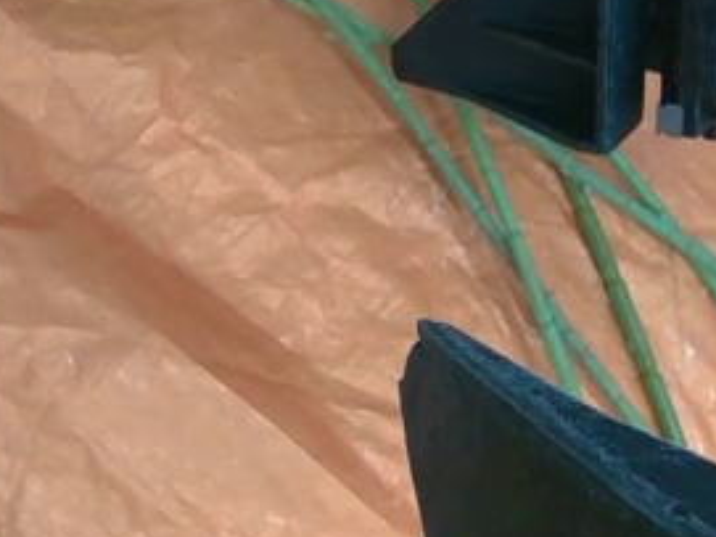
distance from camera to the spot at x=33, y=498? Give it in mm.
roughly 311 mm
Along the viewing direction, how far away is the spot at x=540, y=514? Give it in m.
roughly 0.113 m
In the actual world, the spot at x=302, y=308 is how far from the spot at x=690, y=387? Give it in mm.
roughly 137 mm
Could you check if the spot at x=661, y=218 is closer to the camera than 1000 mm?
yes
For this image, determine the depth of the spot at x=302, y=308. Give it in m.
roughly 0.363 m
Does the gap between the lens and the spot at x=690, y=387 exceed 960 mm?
no
